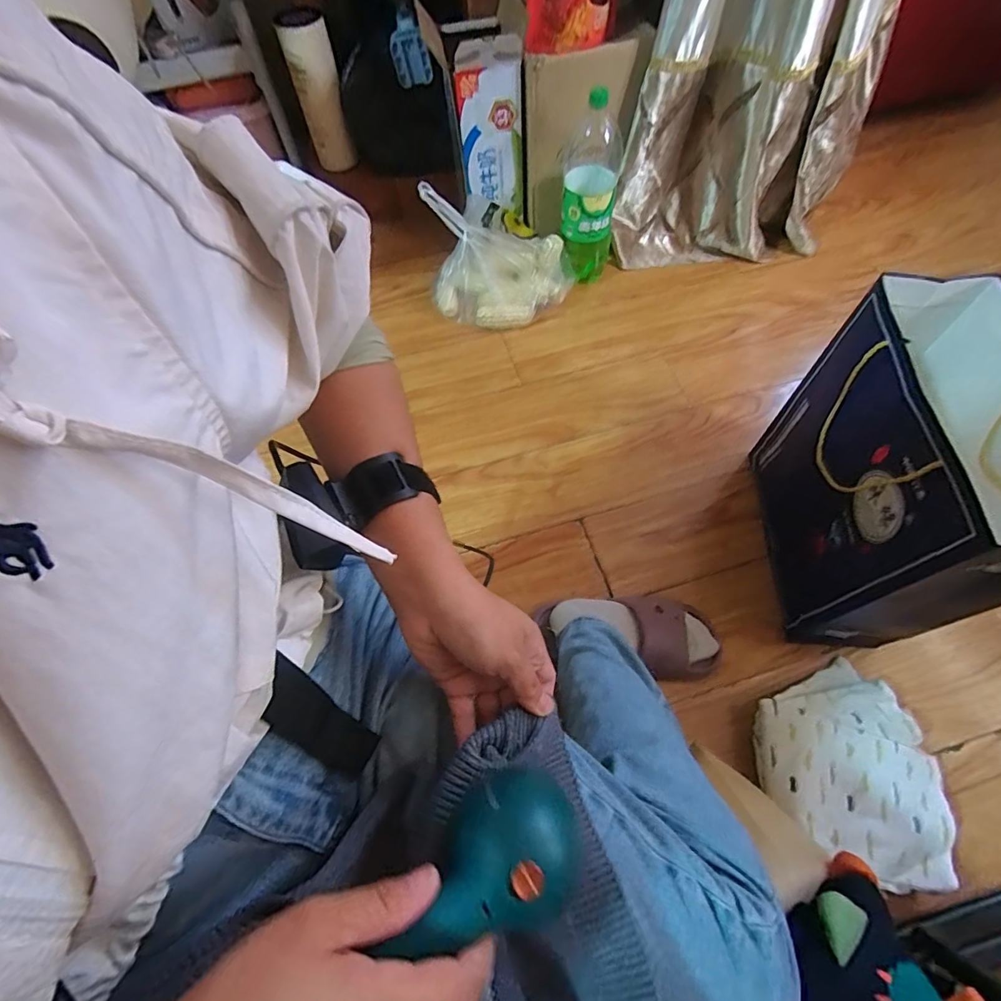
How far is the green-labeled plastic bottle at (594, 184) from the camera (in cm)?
95.9
